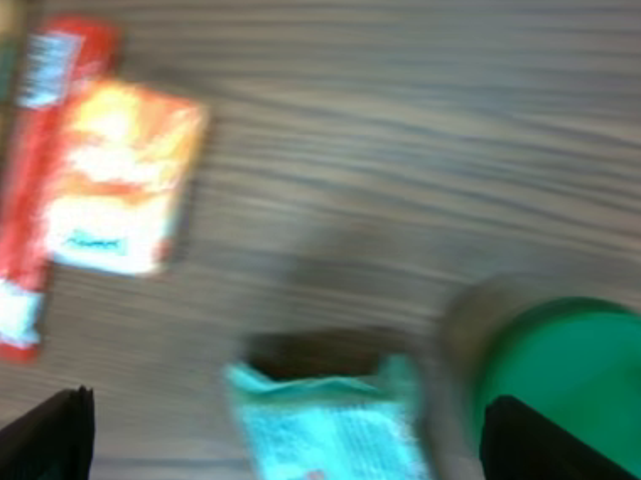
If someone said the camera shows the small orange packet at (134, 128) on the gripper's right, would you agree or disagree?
disagree

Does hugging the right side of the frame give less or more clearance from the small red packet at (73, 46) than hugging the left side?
more

